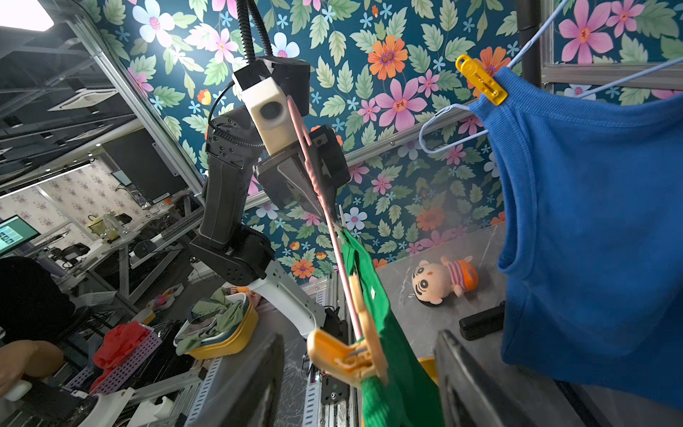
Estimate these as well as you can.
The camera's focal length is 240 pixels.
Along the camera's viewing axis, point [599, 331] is 30.8 cm out.
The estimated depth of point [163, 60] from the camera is 60.4 cm.
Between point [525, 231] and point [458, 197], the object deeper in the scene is point [458, 197].
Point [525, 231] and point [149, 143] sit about 100.0 cm from each other.
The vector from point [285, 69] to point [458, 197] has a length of 69.5 cm.
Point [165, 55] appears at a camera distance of 60.0 cm.
